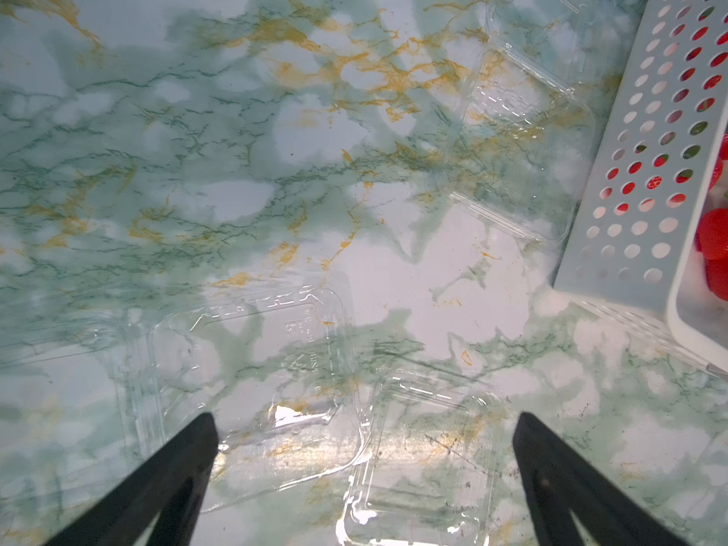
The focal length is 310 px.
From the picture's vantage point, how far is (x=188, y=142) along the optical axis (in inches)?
6.86

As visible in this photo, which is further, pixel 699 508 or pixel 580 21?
pixel 699 508

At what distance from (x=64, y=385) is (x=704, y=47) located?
430 millimetres

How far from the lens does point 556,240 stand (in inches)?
9.53

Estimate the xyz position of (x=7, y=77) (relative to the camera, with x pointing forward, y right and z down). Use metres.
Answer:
(0.152, -0.187, -0.096)

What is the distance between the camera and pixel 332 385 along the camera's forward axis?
203mm

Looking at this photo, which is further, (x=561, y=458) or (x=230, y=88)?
(x=230, y=88)

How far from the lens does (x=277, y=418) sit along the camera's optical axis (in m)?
0.196

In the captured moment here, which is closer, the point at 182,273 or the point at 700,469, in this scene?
the point at 182,273

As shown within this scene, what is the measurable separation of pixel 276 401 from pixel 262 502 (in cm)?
5.9

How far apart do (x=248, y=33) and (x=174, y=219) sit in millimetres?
115

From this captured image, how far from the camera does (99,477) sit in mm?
174

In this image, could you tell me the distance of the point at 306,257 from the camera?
19.4 cm

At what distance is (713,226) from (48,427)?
49.9 centimetres

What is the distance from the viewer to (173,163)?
0.173 m

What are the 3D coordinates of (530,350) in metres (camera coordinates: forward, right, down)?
(0.240, 0.128, 0.055)

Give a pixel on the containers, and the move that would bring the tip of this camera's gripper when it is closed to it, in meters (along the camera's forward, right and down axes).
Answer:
(257,374), offset (0.093, -0.064, 0.013)

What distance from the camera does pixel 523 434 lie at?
0.094 metres
